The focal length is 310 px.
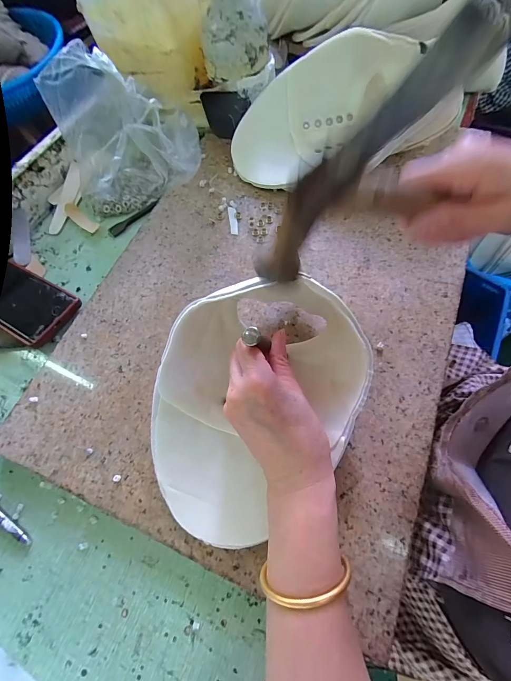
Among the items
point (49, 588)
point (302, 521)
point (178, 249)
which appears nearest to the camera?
point (302, 521)

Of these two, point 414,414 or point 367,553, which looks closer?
point 367,553

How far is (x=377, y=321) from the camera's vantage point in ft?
1.066

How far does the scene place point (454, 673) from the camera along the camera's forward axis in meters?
0.313

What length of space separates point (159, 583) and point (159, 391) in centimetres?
16.4

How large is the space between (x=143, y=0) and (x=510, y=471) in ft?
1.916

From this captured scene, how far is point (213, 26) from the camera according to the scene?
37.2 cm

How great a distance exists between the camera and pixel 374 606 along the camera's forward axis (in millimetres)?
233

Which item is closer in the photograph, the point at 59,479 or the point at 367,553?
the point at 367,553

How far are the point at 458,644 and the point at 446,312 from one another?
32.0 centimetres

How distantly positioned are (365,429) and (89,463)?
0.847ft

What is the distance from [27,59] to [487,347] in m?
1.589

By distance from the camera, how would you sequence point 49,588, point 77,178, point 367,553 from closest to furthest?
point 367,553 < point 49,588 < point 77,178

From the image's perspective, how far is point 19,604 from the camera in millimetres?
270

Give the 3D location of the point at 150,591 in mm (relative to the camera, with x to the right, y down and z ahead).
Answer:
(-90, 214, 267)

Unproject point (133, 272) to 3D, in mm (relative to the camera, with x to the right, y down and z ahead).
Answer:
(-148, -83, 380)

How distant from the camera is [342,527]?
25.5 cm

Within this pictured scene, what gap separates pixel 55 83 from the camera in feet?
1.230

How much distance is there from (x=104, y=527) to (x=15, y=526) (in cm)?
8.3

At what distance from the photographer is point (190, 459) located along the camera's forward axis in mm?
272

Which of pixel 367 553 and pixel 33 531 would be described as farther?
pixel 33 531

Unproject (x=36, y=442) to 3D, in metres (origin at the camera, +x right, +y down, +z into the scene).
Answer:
(-0.214, 0.100, 0.305)

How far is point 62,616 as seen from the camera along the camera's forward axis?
0.265 meters
